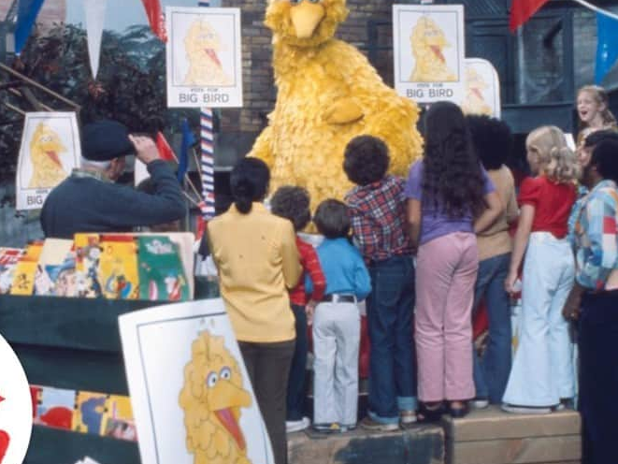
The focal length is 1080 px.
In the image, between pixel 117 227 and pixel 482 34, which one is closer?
pixel 117 227

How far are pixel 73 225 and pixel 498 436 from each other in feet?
8.65

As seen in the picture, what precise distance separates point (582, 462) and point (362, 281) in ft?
5.75

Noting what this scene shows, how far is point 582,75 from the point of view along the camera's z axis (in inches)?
475

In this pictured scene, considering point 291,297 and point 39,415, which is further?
point 291,297

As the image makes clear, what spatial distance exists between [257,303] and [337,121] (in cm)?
172

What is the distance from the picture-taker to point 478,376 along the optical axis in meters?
6.00

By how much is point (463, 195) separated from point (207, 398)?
2894mm

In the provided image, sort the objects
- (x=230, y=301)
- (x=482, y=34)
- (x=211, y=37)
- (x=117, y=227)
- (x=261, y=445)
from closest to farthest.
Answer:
(x=261, y=445) < (x=117, y=227) < (x=230, y=301) < (x=211, y=37) < (x=482, y=34)

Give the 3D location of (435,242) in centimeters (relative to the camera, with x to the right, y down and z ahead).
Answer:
(65, 6, 561)

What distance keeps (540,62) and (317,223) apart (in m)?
7.19

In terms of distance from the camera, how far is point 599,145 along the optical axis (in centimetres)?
577

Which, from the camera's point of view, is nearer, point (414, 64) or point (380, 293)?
point (380, 293)

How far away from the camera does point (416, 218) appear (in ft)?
18.4

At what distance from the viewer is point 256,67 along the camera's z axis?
11966 mm

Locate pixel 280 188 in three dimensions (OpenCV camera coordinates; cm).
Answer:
(-15, -24, 591)

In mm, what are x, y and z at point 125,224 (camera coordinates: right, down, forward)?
(-704, -27, 4146)

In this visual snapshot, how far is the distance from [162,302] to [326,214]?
100 inches

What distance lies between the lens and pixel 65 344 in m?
3.29

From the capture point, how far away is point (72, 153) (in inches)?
312

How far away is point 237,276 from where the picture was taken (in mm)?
5073

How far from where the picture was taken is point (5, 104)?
10.2 m

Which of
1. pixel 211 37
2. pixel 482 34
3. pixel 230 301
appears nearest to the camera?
pixel 230 301
